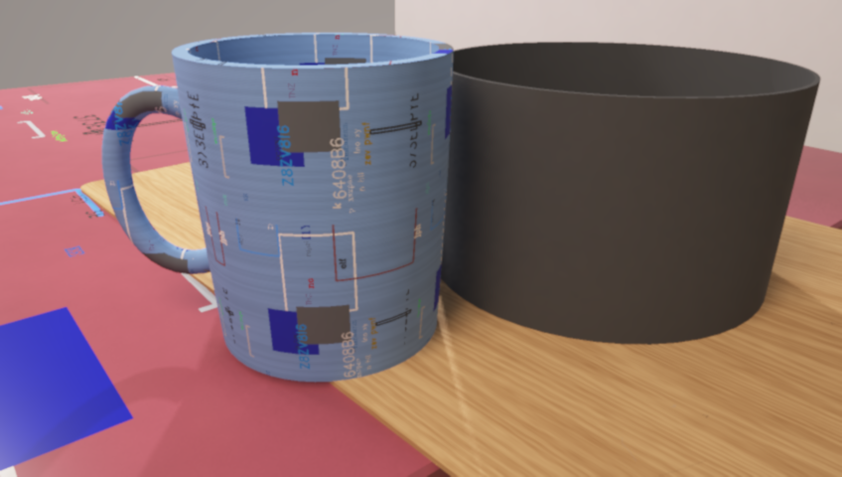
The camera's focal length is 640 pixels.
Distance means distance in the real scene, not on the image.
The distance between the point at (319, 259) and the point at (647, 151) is 11.6 centimetres.
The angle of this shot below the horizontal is 24 deg.
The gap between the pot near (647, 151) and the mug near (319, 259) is 0.9 centimetres.
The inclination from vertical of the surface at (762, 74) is 0 deg.
